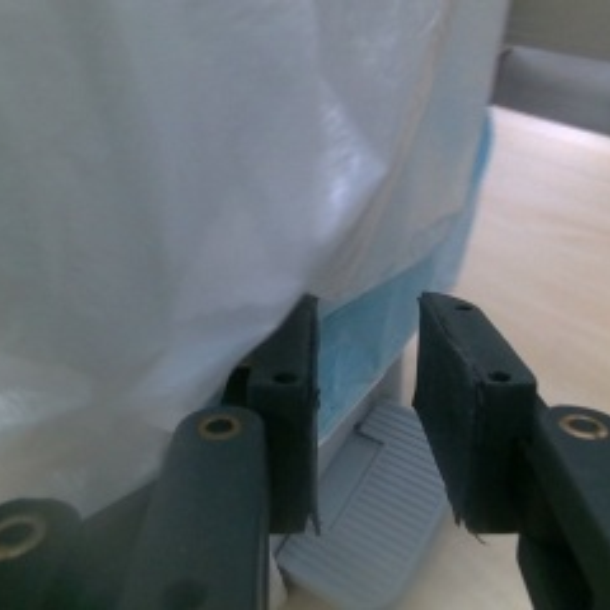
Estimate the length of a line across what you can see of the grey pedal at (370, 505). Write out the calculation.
Physical size ≈ 4.5 cm
Edges: (326, 478), (429, 543)
Size in pixels = sqrt((429 - 326)^2 + (543 - 478)^2) = 122 px
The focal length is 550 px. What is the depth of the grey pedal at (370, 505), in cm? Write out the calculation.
Distance from the camera = focal length * physical size / size in pixels = 550 * 4.5 / 122 = 20.3 cm
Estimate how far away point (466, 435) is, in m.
0.080
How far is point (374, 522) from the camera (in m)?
0.203
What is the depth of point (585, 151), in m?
0.365
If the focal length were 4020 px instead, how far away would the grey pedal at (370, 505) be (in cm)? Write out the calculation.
Distance from the camera = focal length * physical size / size in pixels = 4020 * 4.5 / 122 = 148.3 cm
